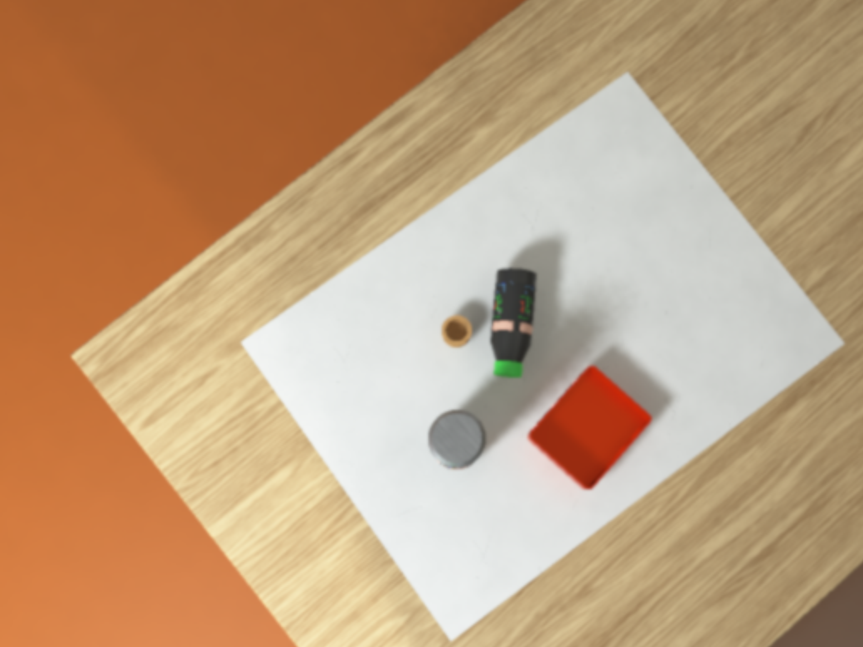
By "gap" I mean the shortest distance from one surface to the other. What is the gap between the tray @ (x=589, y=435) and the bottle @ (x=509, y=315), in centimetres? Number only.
4.4
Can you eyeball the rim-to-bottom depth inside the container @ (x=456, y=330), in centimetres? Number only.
1.6
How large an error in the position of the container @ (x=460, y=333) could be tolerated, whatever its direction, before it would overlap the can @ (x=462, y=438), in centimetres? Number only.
7.6
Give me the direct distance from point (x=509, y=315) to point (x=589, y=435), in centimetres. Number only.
15.5
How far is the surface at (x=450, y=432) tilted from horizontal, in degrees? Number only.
0
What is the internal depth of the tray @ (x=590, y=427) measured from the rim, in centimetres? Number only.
2.4
